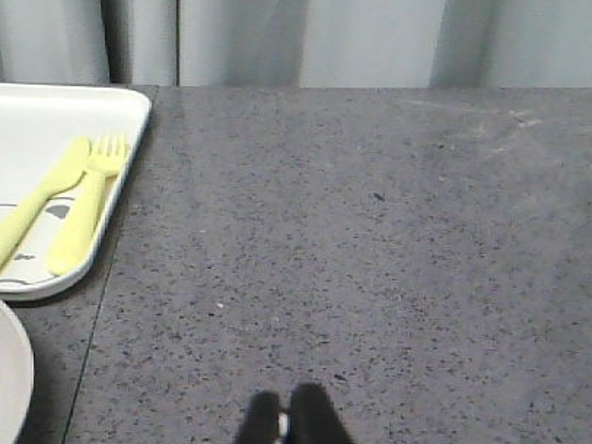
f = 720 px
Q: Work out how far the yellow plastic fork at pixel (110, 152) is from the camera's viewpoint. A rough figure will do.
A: 51 centimeters.
